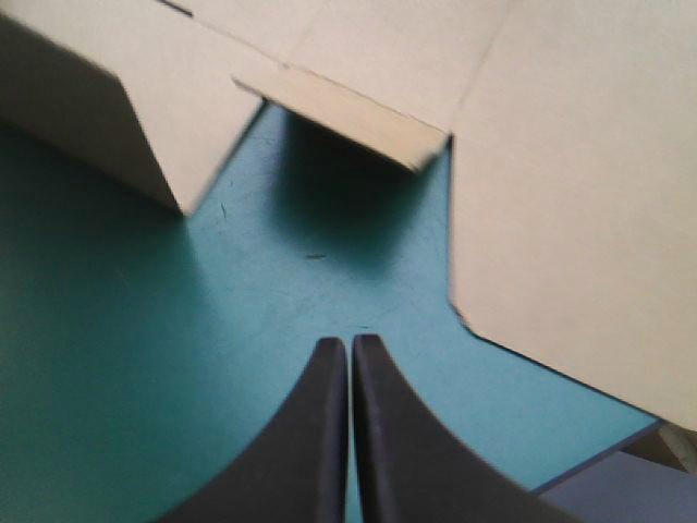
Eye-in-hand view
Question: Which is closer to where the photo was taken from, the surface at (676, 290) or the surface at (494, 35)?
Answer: the surface at (676, 290)

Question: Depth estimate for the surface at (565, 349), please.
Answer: 24.0cm

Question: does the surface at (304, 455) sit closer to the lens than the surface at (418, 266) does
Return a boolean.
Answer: true

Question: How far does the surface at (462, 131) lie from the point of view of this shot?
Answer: 29.0cm

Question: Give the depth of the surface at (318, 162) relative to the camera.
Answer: 27.5cm

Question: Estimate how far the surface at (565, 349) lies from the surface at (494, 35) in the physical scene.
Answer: 18.9cm

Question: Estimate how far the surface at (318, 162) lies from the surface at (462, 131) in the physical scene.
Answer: 8.0cm

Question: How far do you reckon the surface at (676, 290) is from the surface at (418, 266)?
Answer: 12.2cm

